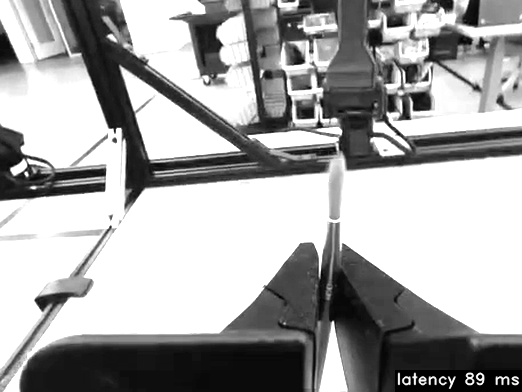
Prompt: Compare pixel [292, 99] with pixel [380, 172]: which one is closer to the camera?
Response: Pixel [380, 172]

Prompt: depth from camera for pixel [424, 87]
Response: 203.5 cm

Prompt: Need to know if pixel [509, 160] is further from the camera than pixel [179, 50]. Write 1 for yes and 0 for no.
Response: 0

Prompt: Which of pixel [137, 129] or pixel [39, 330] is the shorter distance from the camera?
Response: Pixel [39, 330]

